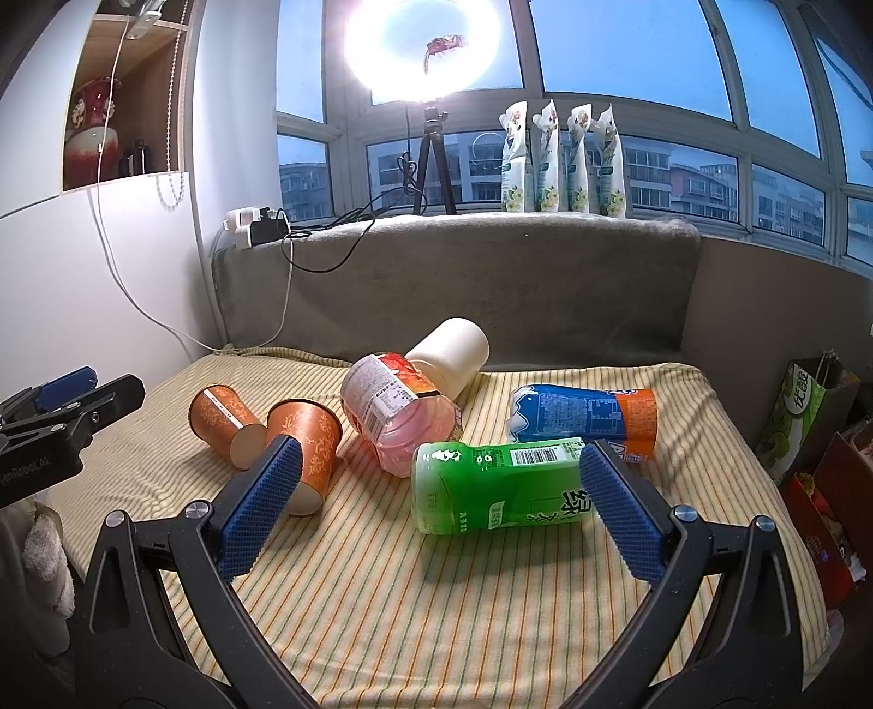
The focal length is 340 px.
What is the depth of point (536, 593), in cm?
15.8
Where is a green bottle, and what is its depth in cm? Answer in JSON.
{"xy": [465, 488], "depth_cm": 18.9}
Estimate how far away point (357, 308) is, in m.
0.50
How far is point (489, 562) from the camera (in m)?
0.19
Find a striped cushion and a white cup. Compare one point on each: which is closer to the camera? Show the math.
Striped cushion: at (377, 614), depth ≈ 15.4 cm
White cup: at (453, 353), depth ≈ 35.8 cm
Compare the depths: 15.4 < 35.8
Closer: striped cushion
